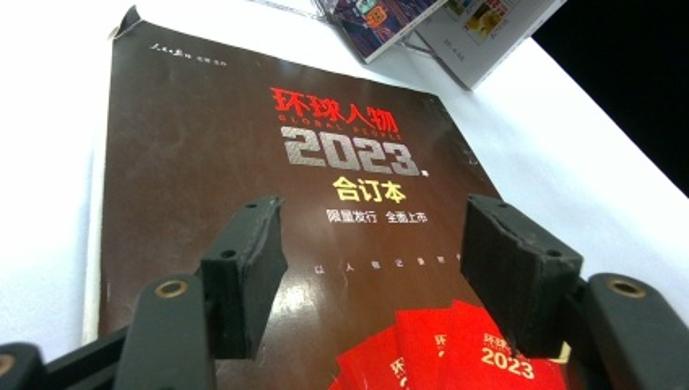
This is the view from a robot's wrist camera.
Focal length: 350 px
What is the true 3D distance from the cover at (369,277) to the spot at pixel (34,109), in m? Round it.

0.13

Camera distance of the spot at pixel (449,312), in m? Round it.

0.15

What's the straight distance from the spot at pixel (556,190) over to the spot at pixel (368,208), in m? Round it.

0.20

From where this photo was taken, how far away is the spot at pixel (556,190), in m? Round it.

0.28

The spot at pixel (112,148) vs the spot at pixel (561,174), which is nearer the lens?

spot at pixel (112,148)

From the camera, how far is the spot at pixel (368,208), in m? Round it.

0.16

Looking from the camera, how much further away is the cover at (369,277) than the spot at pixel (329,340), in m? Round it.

0.02

